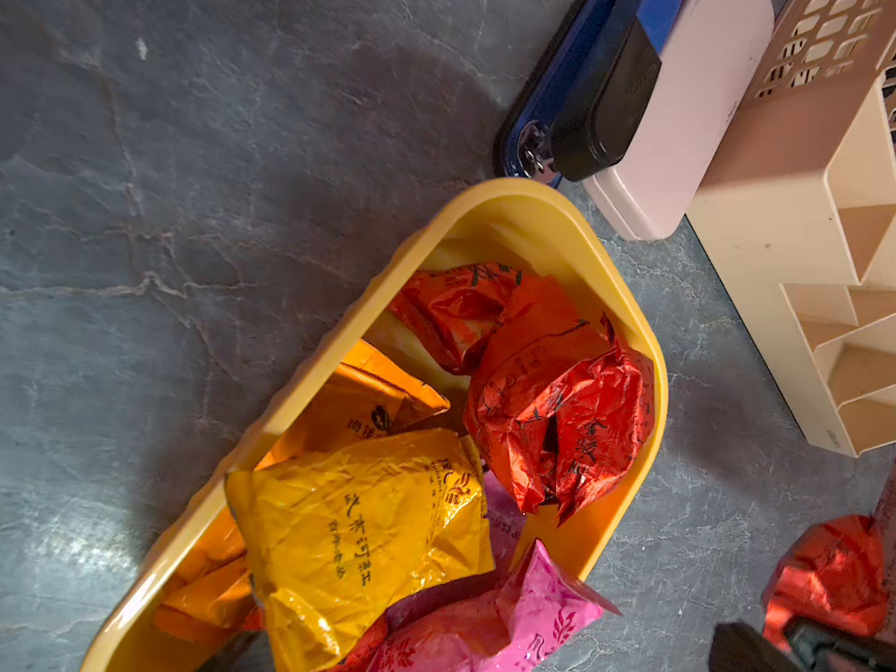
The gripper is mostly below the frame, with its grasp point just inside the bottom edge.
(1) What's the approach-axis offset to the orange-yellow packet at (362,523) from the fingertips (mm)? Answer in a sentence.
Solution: The gripper's remaining advance to be level with the orange-yellow packet at (362,523) is 50 millimetres.
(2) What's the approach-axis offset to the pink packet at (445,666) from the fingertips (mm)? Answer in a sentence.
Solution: The gripper's remaining advance to be level with the pink packet at (445,666) is 48 millimetres.
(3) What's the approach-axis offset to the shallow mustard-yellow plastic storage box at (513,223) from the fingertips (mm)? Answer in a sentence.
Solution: The gripper's remaining advance to be level with the shallow mustard-yellow plastic storage box at (513,223) is 145 millimetres.
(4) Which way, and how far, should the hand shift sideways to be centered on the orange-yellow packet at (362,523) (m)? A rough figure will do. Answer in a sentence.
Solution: To line the gripper up with the orange-yellow packet at (362,523), it needs to move 0.04 metres to the left.
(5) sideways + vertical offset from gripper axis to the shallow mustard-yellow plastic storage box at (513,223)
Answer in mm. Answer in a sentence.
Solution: In the end effector's frame, pointing the fingers straight at the shallow mustard-yellow plastic storage box at (513,223) calls for a shift of 9 millimetres to the right and 57 millimetres up.
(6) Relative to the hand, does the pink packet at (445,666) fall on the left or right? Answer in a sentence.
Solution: Horizontally, the pink packet at (445,666) is offset from the gripper to the left.
